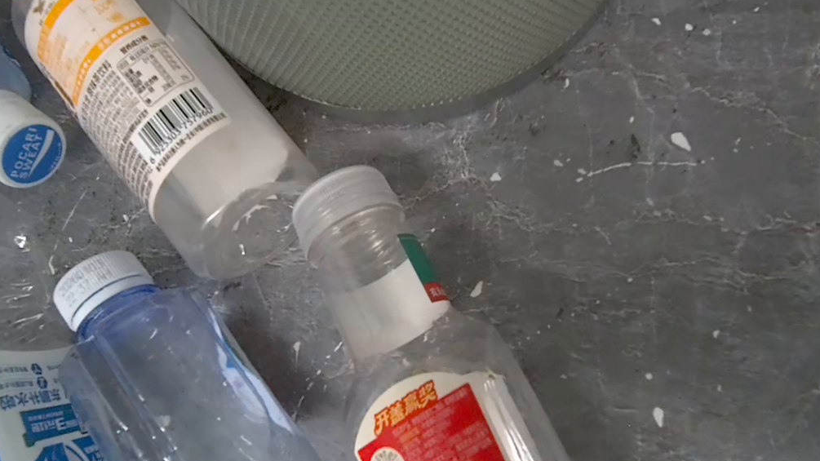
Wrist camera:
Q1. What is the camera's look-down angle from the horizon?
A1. 76°

